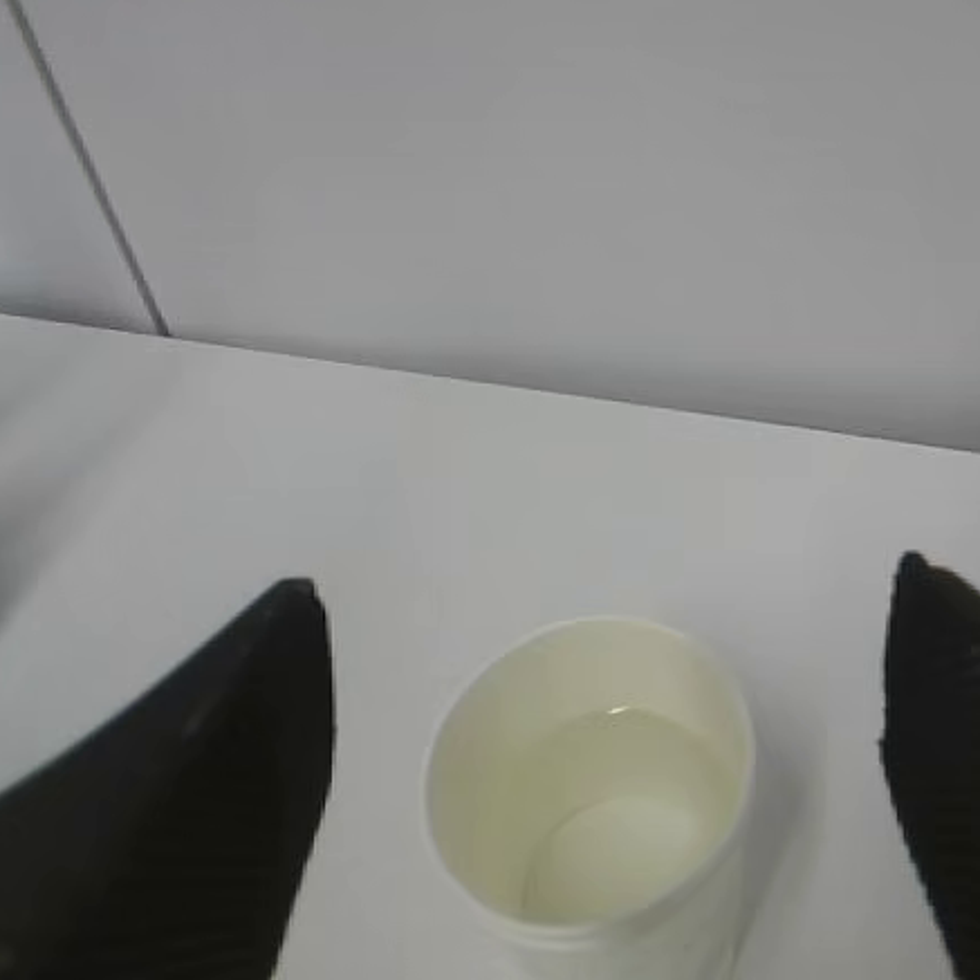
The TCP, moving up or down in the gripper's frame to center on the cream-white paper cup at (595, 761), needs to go 14 centimetres down.
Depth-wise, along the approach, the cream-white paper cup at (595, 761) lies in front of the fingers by 13 centimetres.
